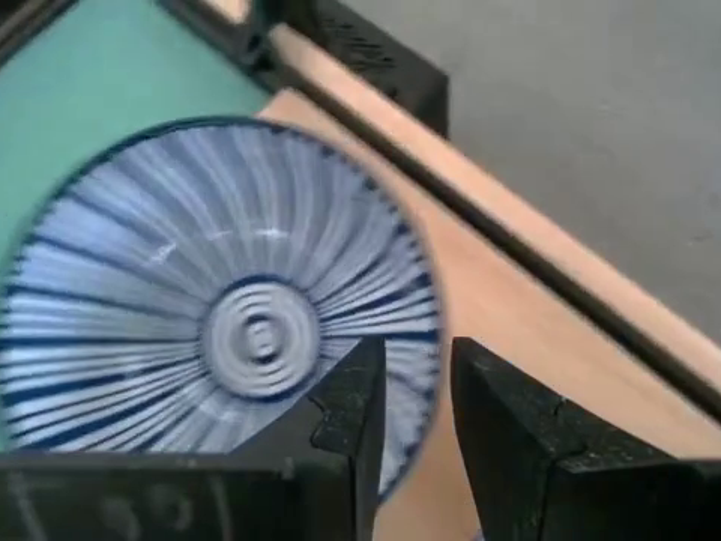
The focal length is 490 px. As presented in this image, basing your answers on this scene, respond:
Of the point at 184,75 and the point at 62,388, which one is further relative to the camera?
the point at 184,75

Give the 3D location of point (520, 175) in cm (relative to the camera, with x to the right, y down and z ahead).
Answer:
(38.6, -23.0, 115.3)

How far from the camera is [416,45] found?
4.254 feet

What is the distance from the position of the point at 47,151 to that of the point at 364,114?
0.228m

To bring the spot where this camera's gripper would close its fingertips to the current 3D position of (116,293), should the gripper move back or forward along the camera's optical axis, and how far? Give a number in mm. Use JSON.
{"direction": "forward", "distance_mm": 42}

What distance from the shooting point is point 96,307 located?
14.9cm

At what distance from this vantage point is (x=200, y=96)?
0.330m

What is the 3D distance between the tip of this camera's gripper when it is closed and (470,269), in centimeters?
14.8

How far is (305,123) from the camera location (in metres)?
0.264

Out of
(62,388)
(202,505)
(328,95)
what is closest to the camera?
(202,505)

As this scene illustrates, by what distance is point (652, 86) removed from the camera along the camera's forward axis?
3.862 ft

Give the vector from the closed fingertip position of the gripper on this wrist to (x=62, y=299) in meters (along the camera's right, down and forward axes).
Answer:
(-0.102, -0.010, 0.036)

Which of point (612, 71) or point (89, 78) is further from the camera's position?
point (612, 71)

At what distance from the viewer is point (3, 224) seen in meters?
0.337

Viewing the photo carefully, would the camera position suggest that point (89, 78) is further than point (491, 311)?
Yes

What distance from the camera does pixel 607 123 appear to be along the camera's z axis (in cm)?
116.3

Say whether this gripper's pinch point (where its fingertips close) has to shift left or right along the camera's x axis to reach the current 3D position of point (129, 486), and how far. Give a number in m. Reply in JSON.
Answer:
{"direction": "left", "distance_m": 0.030}

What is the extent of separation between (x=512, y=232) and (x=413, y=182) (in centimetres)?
6.1

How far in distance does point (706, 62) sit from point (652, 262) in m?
0.559

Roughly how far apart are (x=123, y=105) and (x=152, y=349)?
0.251 meters

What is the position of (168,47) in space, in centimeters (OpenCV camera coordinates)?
(-13.5, -15.7, 34.2)

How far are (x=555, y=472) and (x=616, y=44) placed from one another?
4.783 feet

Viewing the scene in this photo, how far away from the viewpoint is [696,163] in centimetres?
110.9

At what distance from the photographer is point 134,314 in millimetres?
153

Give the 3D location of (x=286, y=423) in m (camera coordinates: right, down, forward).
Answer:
(-0.010, 0.021, 0.066)

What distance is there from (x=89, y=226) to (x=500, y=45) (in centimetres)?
134.1

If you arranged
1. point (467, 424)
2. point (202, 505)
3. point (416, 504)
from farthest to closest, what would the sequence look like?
point (416, 504)
point (467, 424)
point (202, 505)
